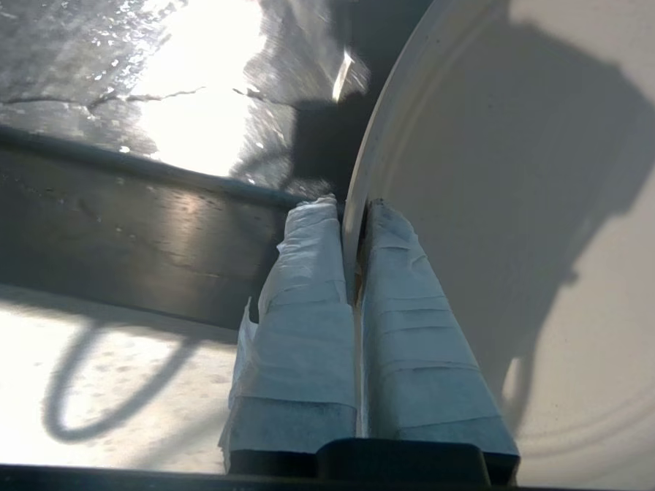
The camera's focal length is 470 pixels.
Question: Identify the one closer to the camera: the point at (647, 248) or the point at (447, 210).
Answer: the point at (447, 210)

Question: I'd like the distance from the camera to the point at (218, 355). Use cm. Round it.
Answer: 18 cm

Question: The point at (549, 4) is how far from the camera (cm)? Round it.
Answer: 14 cm

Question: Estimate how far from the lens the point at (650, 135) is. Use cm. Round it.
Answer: 18 cm

